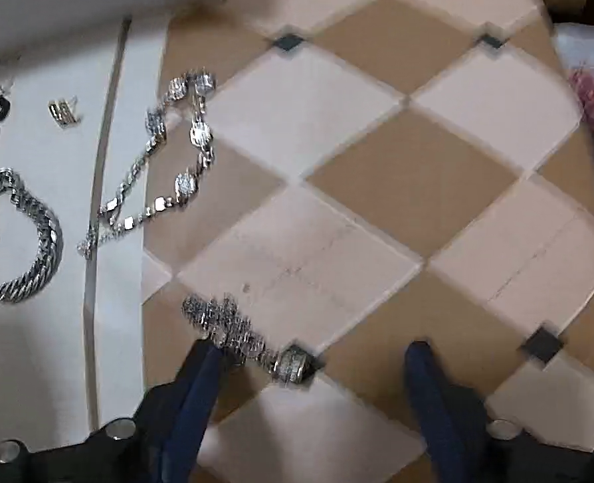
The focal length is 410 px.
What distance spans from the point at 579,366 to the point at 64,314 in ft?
0.629

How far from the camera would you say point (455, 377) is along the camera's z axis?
0.397ft

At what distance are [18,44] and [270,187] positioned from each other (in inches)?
6.55

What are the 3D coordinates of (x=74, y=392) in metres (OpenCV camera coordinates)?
(-0.085, 0.057, 0.132)

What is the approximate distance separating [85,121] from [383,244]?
0.132m

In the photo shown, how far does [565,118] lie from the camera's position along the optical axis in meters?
0.133

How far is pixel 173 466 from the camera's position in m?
0.072

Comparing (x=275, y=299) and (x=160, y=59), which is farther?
(x=160, y=59)

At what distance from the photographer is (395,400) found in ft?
0.400

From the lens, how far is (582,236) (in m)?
0.124

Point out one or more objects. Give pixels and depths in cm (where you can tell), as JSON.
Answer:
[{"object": "table", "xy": [381, 165], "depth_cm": 13.7}, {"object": "sparkly bracelet", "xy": [248, 331]}]

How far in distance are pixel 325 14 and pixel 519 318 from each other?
0.460ft

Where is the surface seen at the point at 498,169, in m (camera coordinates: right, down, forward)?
(0.072, -0.026, 0.132)

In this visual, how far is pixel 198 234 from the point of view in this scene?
0.455 ft

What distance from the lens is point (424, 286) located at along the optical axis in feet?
0.419

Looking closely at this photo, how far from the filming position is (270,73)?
14.9 centimetres

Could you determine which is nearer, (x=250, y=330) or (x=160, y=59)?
(x=250, y=330)
